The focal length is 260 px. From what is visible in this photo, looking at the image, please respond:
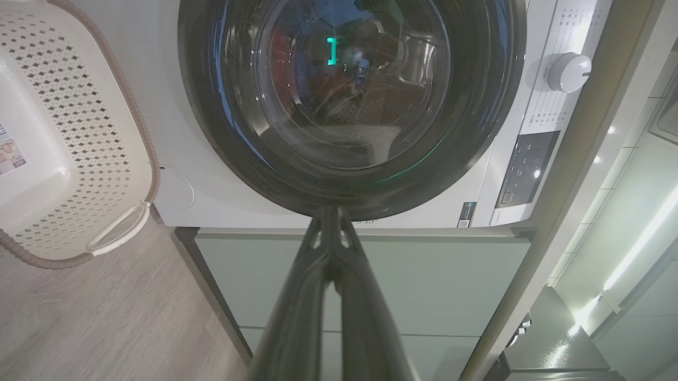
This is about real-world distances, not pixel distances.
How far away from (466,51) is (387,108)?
138 mm

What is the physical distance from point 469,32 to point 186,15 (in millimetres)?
386

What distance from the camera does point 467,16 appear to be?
0.33m

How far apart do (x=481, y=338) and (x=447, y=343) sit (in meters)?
0.11

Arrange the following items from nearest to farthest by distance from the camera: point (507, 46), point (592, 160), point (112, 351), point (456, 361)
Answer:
point (507, 46)
point (592, 160)
point (112, 351)
point (456, 361)

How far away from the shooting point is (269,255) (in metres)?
0.63

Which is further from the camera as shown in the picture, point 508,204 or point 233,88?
point 508,204

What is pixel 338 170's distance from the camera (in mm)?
492

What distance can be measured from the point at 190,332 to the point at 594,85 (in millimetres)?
1099

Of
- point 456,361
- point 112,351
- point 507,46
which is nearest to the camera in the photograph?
point 507,46

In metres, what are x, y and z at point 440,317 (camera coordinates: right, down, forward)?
(0.293, 0.379, 0.721)

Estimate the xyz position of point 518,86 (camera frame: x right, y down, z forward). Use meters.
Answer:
(0.261, -0.138, 0.365)

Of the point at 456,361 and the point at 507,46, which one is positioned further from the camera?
the point at 456,361

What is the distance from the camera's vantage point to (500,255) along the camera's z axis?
0.58 m

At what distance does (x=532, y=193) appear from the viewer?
1.663ft

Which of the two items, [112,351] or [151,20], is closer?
[151,20]

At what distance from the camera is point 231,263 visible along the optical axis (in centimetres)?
66.6

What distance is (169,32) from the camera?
38.7 cm

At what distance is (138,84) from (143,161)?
0.13 meters

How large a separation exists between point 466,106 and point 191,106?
0.43 m

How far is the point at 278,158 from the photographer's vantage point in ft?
1.49

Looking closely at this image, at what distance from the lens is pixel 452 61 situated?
1.243ft

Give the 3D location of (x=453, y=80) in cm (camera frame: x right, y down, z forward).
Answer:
(17.8, -15.6, 39.2)
